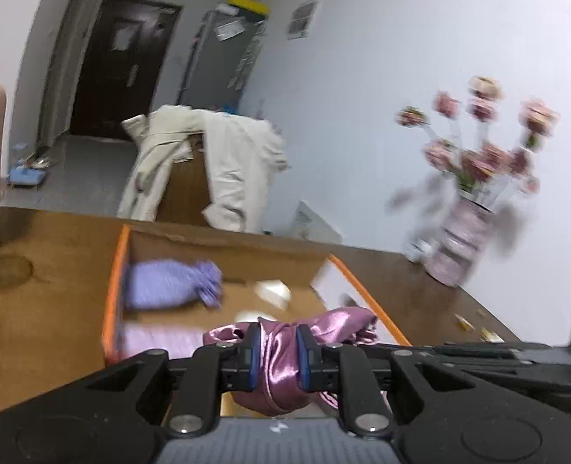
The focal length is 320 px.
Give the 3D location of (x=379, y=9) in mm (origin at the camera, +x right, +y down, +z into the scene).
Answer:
(469, -1120, 1254)

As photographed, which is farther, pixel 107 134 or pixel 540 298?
pixel 107 134

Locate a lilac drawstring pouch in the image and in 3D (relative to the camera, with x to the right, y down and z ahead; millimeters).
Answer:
[171,284], at (-137, 62, 363)

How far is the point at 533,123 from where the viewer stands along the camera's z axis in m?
0.46

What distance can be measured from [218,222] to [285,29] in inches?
76.89

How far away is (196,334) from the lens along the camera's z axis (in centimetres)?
29.7

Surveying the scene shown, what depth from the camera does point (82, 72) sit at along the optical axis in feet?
10.84

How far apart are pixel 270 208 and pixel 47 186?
1.91 metres

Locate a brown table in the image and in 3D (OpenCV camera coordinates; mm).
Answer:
[47, 318], at (-267, 92, 275)

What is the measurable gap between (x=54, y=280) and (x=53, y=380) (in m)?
0.16

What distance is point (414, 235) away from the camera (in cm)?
103.7

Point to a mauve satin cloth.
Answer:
[341, 320]

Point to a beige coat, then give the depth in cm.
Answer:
(235, 169), 110.3 cm

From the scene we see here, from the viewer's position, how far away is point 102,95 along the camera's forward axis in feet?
11.74

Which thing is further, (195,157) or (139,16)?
(139,16)

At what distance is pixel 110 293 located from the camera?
25.9 cm

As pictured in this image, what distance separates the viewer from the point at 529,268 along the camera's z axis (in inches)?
26.01

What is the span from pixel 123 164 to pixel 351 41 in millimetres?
2722

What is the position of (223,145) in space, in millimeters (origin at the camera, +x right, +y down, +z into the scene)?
(-215, -303, 1073)

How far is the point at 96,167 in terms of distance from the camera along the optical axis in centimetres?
282.0
